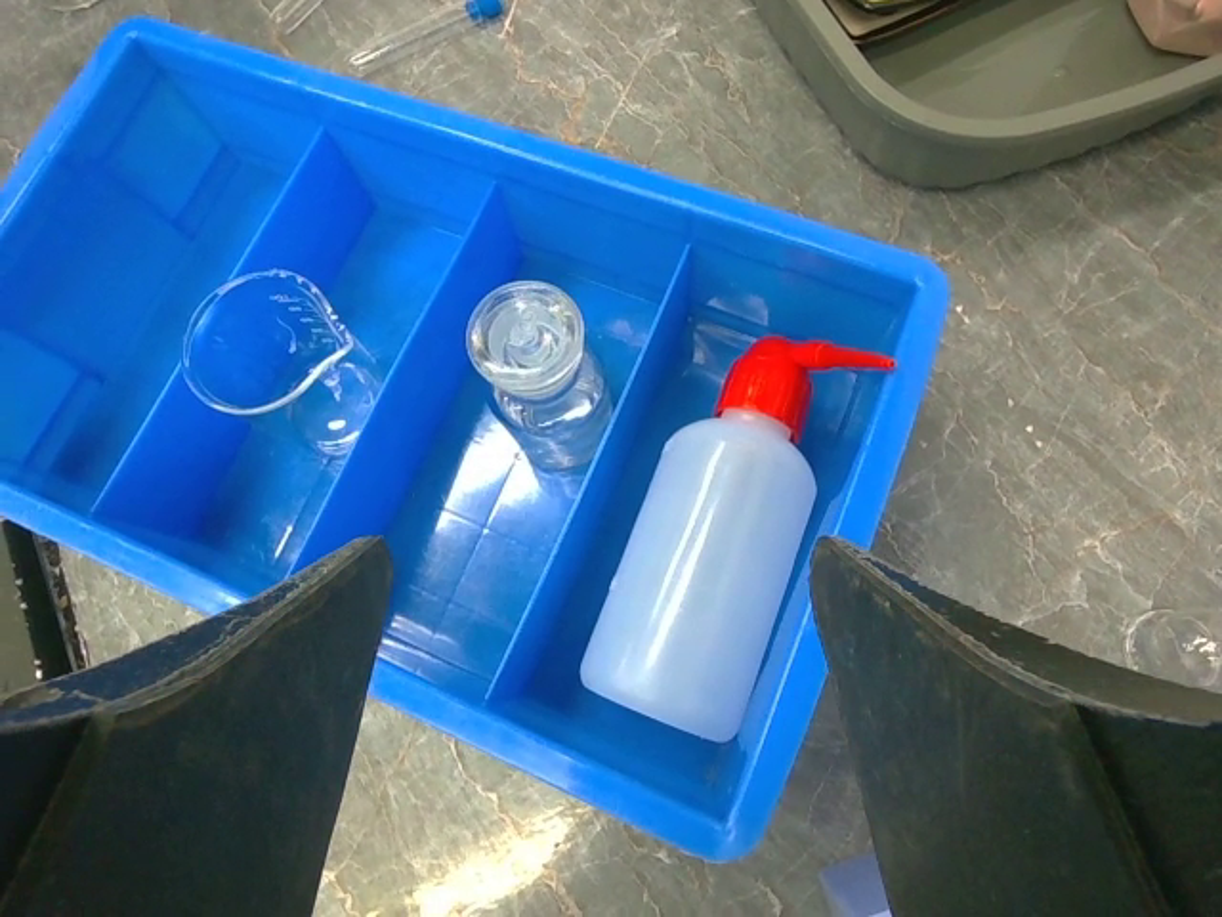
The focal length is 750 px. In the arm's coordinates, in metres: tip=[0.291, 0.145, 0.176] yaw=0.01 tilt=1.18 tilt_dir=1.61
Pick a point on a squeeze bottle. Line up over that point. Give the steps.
Squeeze bottle: pixel (676, 648)
Spot straight below the gripper: (621, 621)
Error right in the picture ≈ 0.018 m
Error up in the picture ≈ -0.009 m
Picture right, in the arm's axes = (cos(yaw), sin(yaw)) = (cos(0.01), sin(0.01)) = (1.000, 0.010)
Picture up, in the arm's axes = (-sin(yaw), cos(yaw)) = (-0.010, 1.000)
Move = error right × picture right + error up × picture up = 0.018 × (1.000, 0.010) + (-0.009) × (-0.010, 1.000) = (0.018, -0.009) m
New position = tip + move = (0.291, 0.145) + (0.018, -0.009) = (0.309, 0.136) m
Distance to move = √(0.018² + (-0.009)²) = 0.02012 m
Lined up before the move (within 0.02 m)? 0.02012 ≥ 0.02, so no
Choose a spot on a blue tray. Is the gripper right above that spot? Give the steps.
Blue tray: pixel (201, 161)
Spot straight below the gripper: (621, 621)
Error right in the picture ≈ -0.199 m
Error up in the picture ≈ 0.219 m
Picture right, in the arm's axes = (cos(yaw), sin(yaw)) = (cos(0.01), sin(0.01)) = (1.000, 0.010)
Picture up, in the arm's axes = (-sin(yaw), cos(yaw)) = (-0.010, 1.000)
Move = error right × picture right + error up × picture up = -0.199 × (1.000, 0.010) + 0.219 × (-0.010, 1.000) = (-0.201, 0.217) m
New position = tip + move = (0.291, 0.145) + (-0.201, 0.217) = (0.090, 0.362) m
Distance to move = √((-0.201)² + 0.217²) = 0.296 m
Lined up (within 0.02 m)? 0.296 ≥ 0.02, so no
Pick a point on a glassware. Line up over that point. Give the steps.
Glassware: pixel (270, 348)
Spot straight below the gripper: (621, 621)
Error right in the picture ≈ -0.154 m
Error up in the picture ≈ 0.122 m
Picture right, in the arm's axes = (cos(yaw), sin(yaw)) = (cos(0.01), sin(0.01)) = (1.000, 0.010)
Picture up, in the arm's axes = (-sin(yaw), cos(yaw)) = (-0.010, 1.000)
Move = error right × picture right + error up × picture up = -0.154 × (1.000, 0.010) + 0.122 × (-0.010, 1.000) = (-0.155, 0.120) m
New position = tip + move = (0.291, 0.145) + (-0.155, 0.120) = (0.136, 0.265) m
Distance to move = √((-0.155)² + 0.120²) = 0.196 m
Lined up before the move (within 0.02 m)? 0.196 ≥ 0.02, so no
